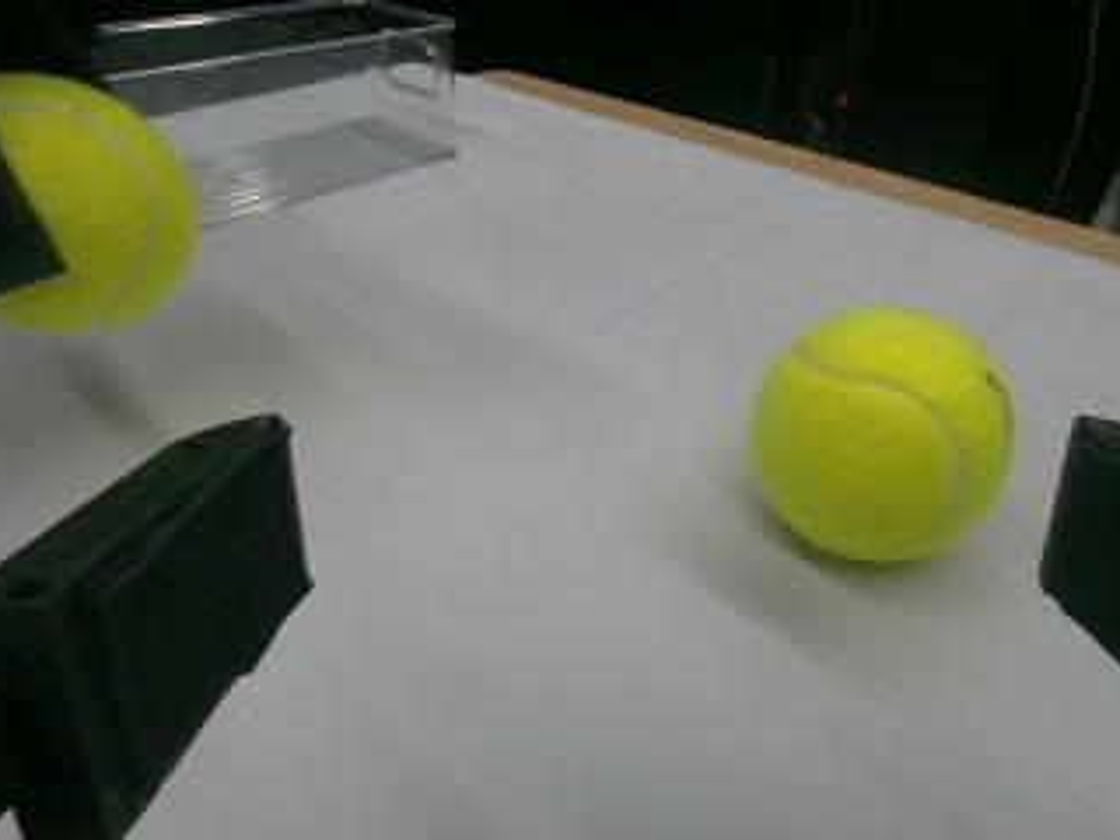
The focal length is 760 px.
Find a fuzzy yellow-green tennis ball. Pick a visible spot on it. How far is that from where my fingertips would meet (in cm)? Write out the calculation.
Where the fingertips would meet: at (667, 464), depth ≈ 11.2 cm
Fuzzy yellow-green tennis ball: at (96, 166), depth ≈ 18.3 cm
Forward = object depth − fingertip depth = 18.3 − 11.2 = 7.1 cm
Right of the fingertips ≈ -13.3 cm
Down from the fingertips ≈ -6.8 cm
Total distance = √(forward² + right² + down²) = √(7.1² + (-13.3)² + (-6.8)²) = 16.5 cm
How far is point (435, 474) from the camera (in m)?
0.232
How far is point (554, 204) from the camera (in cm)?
40.0
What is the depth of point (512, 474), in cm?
23.3
